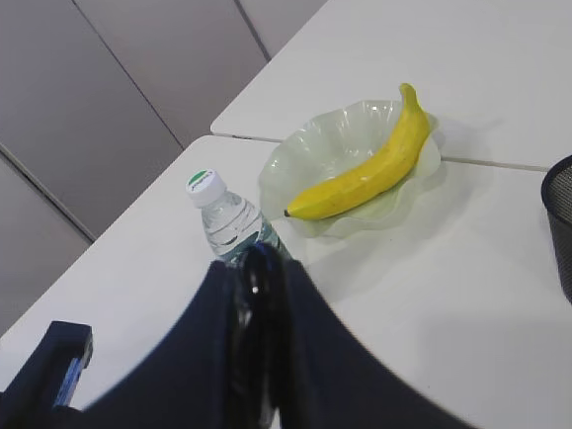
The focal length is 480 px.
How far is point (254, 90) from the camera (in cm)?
93.7
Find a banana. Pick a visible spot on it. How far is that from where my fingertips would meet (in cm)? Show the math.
Where the fingertips would meet: pixel (253, 275), depth ≈ 12.1 cm
Banana: pixel (374, 171), depth ≈ 54.6 cm
Ahead = object depth - fingertip depth = 54.6 - 12.1 = 42.5 cm
Right of the fingertips ≈ 13.3 cm
Down from the fingertips ≈ -2.8 cm
Total distance = sqrt(ahead^2 + right^2 + down^2) = sqrt(42.5^2 + 13.3^2 + (-2.8)^2) = 44.6 cm
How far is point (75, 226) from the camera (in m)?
1.309
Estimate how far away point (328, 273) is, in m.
0.518
